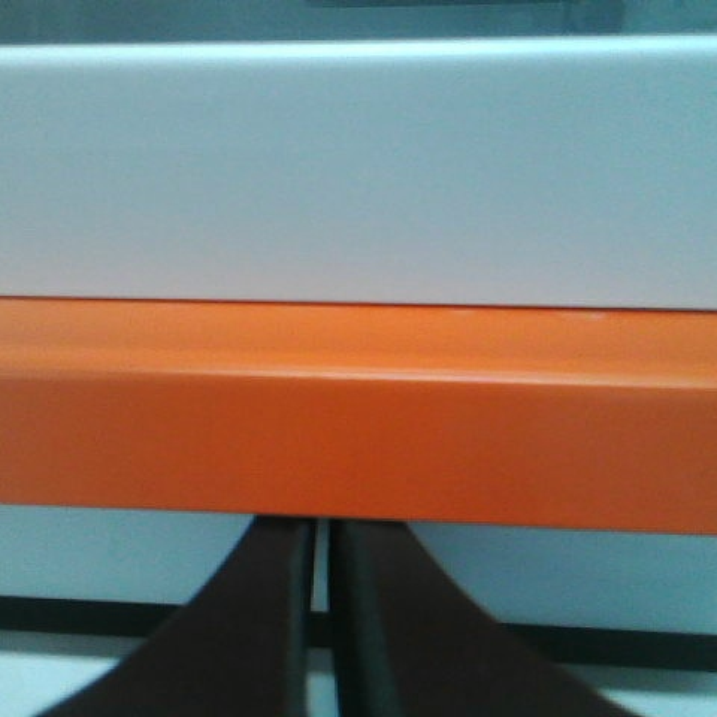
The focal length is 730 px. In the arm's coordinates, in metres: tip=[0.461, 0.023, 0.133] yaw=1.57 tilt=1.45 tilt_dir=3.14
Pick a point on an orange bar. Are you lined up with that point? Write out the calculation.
Orange bar: at (323, 435)
Where the gripper would land, going straight down: (329, 520)
Offset right in the image ≈ 0.000 m
Offset up in the image ≈ -0.019 m, after correcting for the viewing angle (in raw pixels, the point is above the landing spot)
Image right, in the arm's axes = (cos(yaw), sin(yaw)) = (cos(1.57), sin(1.57)) = (0.001, 1.000)
Image up, in the arm's axes = (-sin(yaw), cos(yaw)) = (-1.000, 0.001)
Move = offset right × image right + offset up × image up = 0.000 × (0.001, 1.000) + (-0.019) × (-1.000, 0.001) = (0.019, 0.000) m
New position = tip + move = (0.461, 0.023) + (0.019, 0.000) = (0.480, 0.023) m
Length of the move = √(0.019² + 0.000²) = 0.019 m
Lined up (within 0.02 m)? 0.019 < 0.02, so yes
